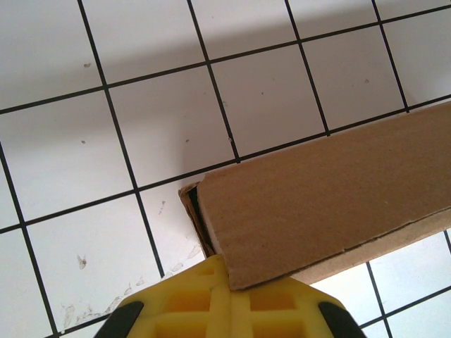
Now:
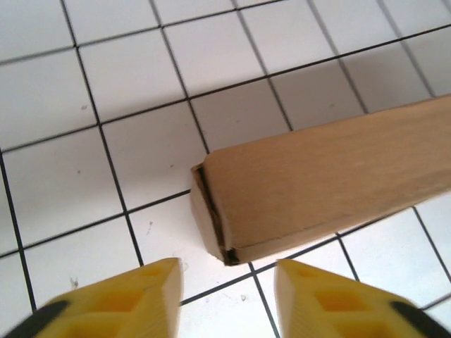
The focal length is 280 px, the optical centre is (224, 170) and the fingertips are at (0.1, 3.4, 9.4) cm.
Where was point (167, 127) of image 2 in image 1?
[183, 95]
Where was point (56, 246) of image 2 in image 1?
[60, 224]
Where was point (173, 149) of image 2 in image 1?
[189, 121]
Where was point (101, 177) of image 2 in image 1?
[109, 149]
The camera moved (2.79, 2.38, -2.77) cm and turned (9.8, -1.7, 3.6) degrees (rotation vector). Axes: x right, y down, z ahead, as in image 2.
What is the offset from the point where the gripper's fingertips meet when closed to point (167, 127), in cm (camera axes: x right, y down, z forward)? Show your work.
Same point in image 1: (183, 95)
Lens distortion: small
Corrected for the turn = (183, 95) rotated by (-9.8, 1.7, -3.6) degrees = (190, 147)
Shift in x = 190 - 167 = 23 px
Pixels from centre = 190 - 224 = -34 px
Depth = (focal length * move right - pixels from centre * move ahead) / shift = (280 * 2.79 - (-34) * (-2.77)) / 23 = (781.2 - 94.18) / 23 = 687.02 / 23 = 29.9 cm
Right of the camera = (x - centre x) * depth / focal length = (167 - 224) * 29.9 / 280 = -6.1 cm
Down from the camera = (y - centre y) * depth / focal length = (127 - 170) * 29.9 / 280 = -4.6 cm
From the fingertips = (right, down, depth) - fingertips = (-6.1, -4.6, 29.9) - (0.1, 3.4, 9.4) = (-6.2, -8.0, 20.5) cm
Would closing now pinch that exact spot? no
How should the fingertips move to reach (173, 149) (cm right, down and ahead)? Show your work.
Same point in image 1: (189, 121)
Lens distortion: small
Corrected for the turn = (189, 121) rotated by (-9.8, 1.7, -3.6) degrees = (196, 171)
Shift in x = 196 - 173 = 23 px
Pixels from centre = 196 - 224 = -28 px
Depth = (focal length * move right - pixels from centre * move ahead) / shift = (280 * 2.79 - (-28) * (-2.77)) / 23 = (781.2 - 77.56) / 23 = 703.64 / 23 = 30.6 cm
Right of the camera = (x - centre x) * depth / focal length = (173 - 224) * 30.6 / 280 = -5.6 cm
Down from the camera = (y - centre y) * depth / focal length = (149 - 170) * 30.6 / 280 = -2.3 cm
From the fingertips = (right, down, depth) - fingertips = (-5.6, -2.3, 30.6) - (0.1, 3.4, 9.4) = (-5.7, -5.7, 21.2) cm
Would closing now pinch that exact spot? no
